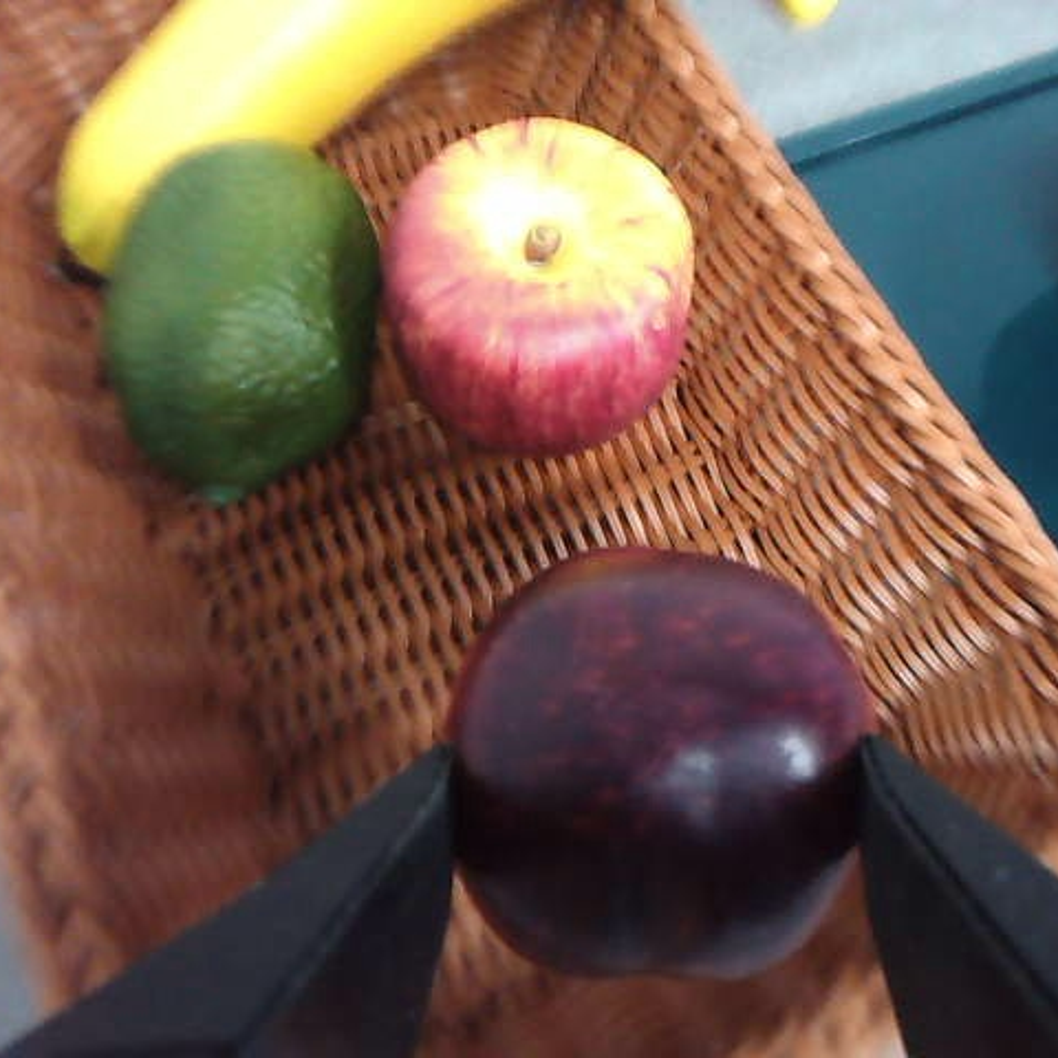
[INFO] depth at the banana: 0.233 m
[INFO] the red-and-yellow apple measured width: 0.064 m
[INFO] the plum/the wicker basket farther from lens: the wicker basket
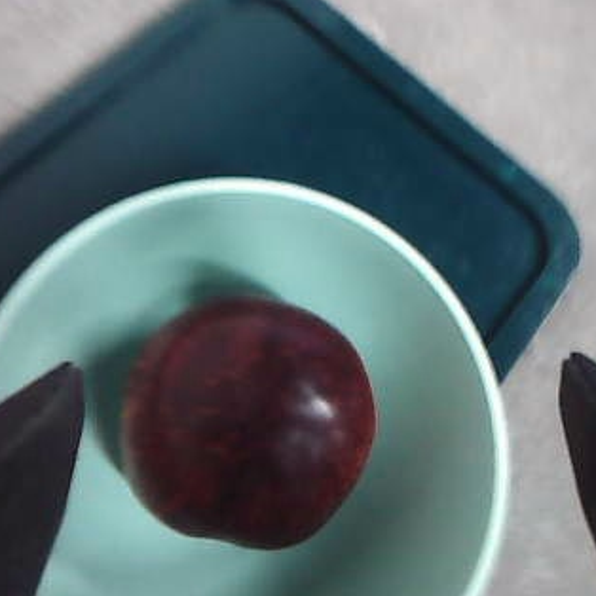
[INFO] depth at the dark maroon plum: 0.192 m
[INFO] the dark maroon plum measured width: 0.060 m
